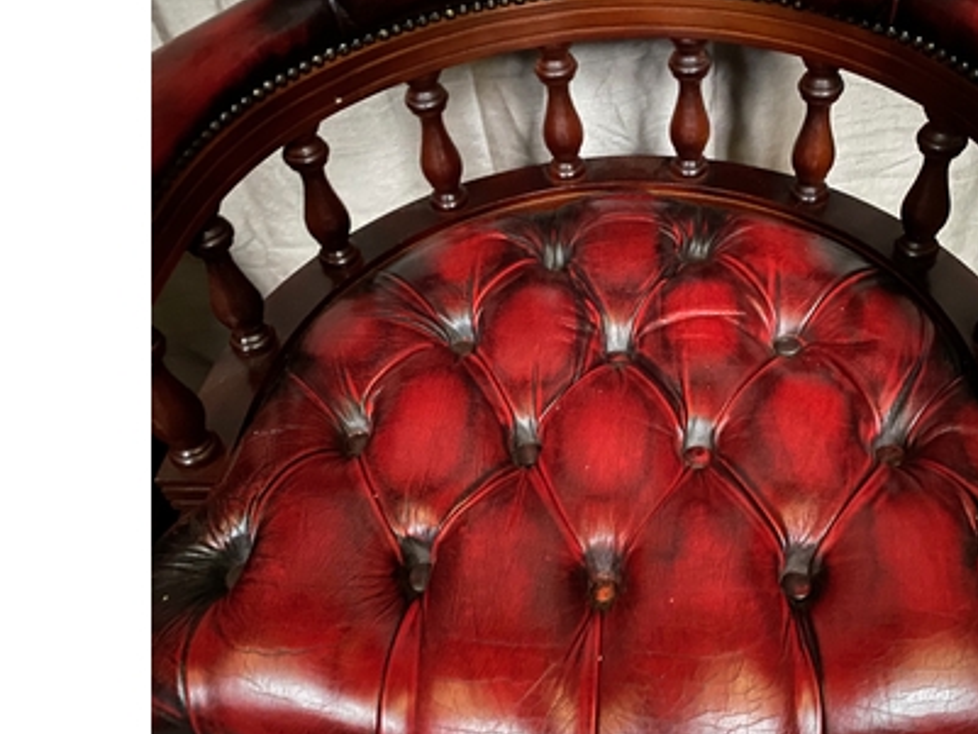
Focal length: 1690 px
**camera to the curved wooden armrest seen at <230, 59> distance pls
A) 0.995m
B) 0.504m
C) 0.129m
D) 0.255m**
A

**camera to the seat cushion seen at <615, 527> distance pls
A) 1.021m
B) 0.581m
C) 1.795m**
A

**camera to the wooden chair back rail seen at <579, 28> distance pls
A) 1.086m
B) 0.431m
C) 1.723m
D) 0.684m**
A

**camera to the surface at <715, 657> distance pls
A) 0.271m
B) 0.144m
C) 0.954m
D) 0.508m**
C

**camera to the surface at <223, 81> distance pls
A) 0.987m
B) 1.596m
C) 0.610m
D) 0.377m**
A

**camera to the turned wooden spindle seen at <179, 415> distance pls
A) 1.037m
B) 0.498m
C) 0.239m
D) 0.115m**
A

